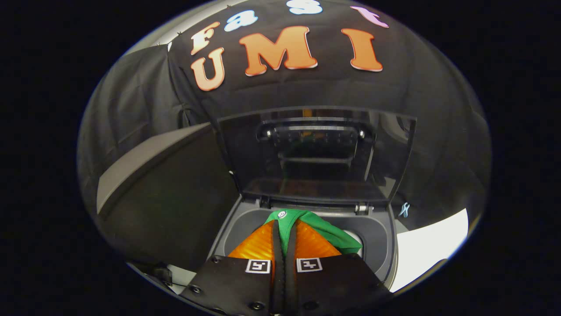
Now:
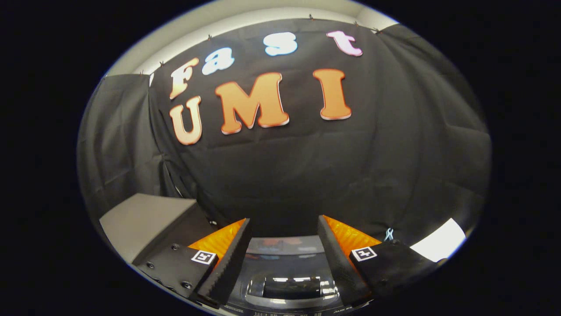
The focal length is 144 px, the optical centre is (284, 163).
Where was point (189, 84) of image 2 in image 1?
[211, 40]
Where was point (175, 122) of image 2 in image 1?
[196, 73]
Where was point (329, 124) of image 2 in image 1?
[359, 74]
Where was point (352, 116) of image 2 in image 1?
[383, 72]
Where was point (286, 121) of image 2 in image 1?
[315, 65]
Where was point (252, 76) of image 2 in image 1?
[277, 29]
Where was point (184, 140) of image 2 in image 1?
[206, 86]
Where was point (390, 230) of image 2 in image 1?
[406, 205]
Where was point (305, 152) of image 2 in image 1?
[334, 97]
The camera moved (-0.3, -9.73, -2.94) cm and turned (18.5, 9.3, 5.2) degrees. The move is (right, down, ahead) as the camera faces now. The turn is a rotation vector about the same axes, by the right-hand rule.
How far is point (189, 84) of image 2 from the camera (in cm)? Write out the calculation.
In image 1: (211, 40)
Lens distortion: too large to triangulate
Depth by eye ≈ 65.9 cm
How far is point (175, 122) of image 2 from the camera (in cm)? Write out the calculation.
In image 1: (196, 73)
Lens distortion: too large to triangulate
Depth by eye ≈ 77.2 cm
